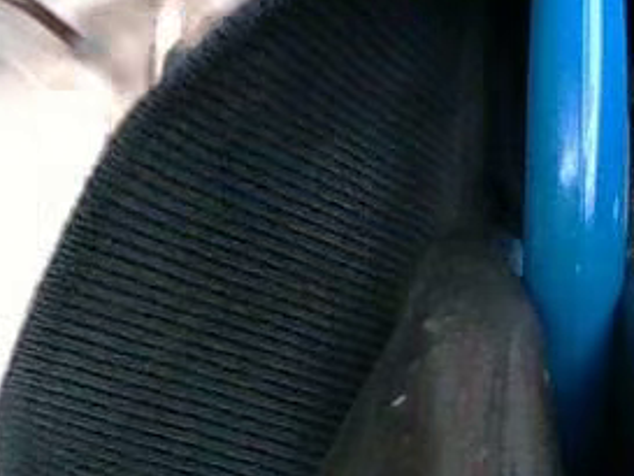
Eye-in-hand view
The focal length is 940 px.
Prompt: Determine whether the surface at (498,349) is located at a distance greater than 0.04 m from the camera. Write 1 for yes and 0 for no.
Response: 1

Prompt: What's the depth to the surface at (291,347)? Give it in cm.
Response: Maybe 9.5 cm.

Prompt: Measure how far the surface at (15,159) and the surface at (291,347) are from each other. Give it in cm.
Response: approx 108.6 cm

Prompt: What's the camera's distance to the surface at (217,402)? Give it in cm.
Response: 9.1 cm.

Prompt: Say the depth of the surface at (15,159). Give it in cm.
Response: Approximately 112.1 cm.

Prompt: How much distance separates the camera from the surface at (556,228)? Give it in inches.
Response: Roughly 3.2 in from the viewpoint.

